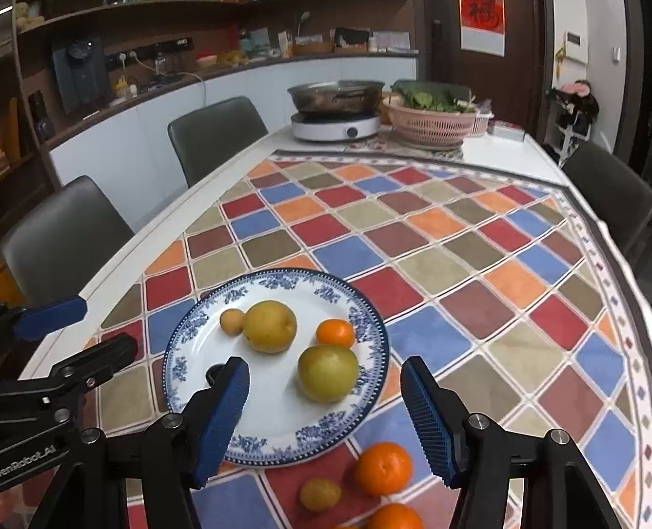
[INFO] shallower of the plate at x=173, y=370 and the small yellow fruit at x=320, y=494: small yellow fruit
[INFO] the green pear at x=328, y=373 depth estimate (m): 0.21
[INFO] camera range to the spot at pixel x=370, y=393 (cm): 22
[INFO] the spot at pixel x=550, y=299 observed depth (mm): 292
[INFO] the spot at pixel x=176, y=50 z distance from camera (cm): 127
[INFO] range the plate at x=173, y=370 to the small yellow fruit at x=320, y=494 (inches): 7
